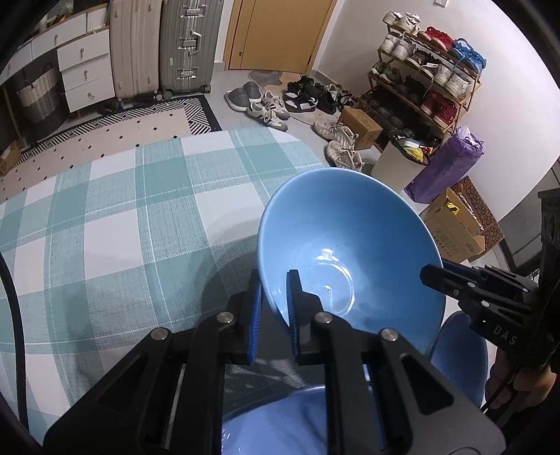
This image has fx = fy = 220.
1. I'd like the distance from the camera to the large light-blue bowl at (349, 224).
approx. 19.7 cm
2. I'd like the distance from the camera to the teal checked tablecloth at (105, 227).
approx. 23.0 cm
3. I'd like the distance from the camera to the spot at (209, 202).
approx. 29.5 cm
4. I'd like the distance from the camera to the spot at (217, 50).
approx. 172.1 cm
